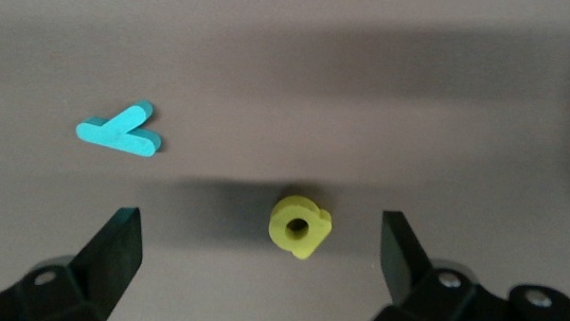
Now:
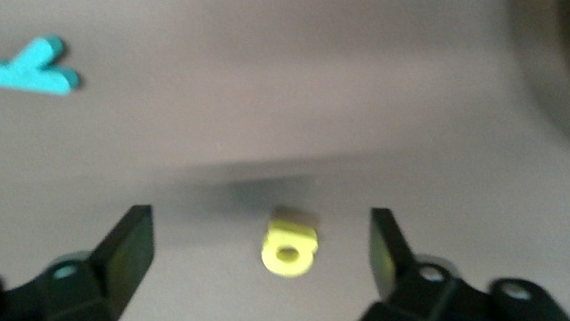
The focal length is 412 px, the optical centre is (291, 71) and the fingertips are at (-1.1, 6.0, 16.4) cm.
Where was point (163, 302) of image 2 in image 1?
out of view
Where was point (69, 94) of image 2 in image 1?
[151, 155]
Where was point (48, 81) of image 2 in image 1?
[134, 141]
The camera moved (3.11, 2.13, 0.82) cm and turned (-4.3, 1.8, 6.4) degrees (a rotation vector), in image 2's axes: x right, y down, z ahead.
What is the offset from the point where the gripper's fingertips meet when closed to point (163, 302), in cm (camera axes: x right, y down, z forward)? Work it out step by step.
Match in image 1: out of view, so can't triangulate
Depth ≈ 21.2 cm
Right of the camera ≈ -6.7 cm
Down from the camera ≈ 12.0 cm
From the fingertips = (right, down, depth) − fingertips = (-6.7, 12.0, 21.2) − (-1.1, 6.0, 16.4) = (-5.6, 6.0, 4.8) cm
If I closed now, would that point be between the fingertips? no
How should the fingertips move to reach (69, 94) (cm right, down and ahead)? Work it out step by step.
Match in image 1: (151, 155)
Lens distortion: small
Without the rotation = (151, 155) rotated by (4.3, -1.8, -6.4) degrees = (147, 140)
Disparity in x = 147 − 69 = 78 px
Pixels from centre = 147 − 291 = -144 px
Depth = (focal length × move right − pixels from centre × move ahead) ÷ disparity = (412 × 3.11 − (-144) × 0.82) ÷ 78 = (1281.32 − (-118.08)) ÷ 78 = 1399.4 ÷ 78 = 17.9 cm
Right of the camera ≈ -9.8 cm
Down from the camera ≈ 1.0 cm
From the fingertips = (right, down, depth) − fingertips = (-9.8, 1.0, 17.9) − (-1.1, 6.0, 16.4) = (-8.7, -5.0, 1.5) cm
If I closed now, would that point be between the fingertips? no
